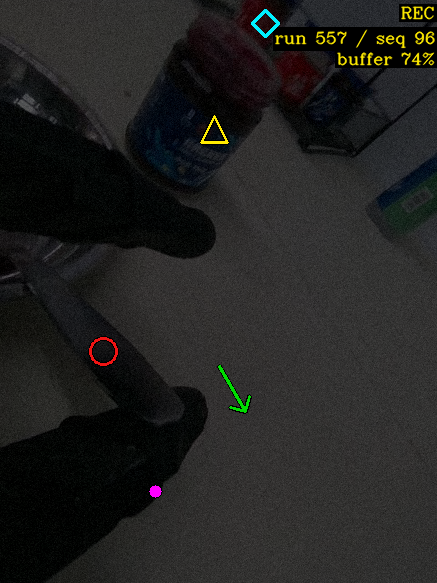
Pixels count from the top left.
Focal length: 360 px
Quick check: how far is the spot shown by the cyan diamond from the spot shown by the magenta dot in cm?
54.1 cm
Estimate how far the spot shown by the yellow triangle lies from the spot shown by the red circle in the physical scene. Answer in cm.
14.4 cm
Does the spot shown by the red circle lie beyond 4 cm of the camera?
yes
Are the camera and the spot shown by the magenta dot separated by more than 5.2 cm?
yes
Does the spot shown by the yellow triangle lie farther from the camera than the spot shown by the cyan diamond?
no
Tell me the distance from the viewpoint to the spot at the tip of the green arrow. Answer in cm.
16.7 cm
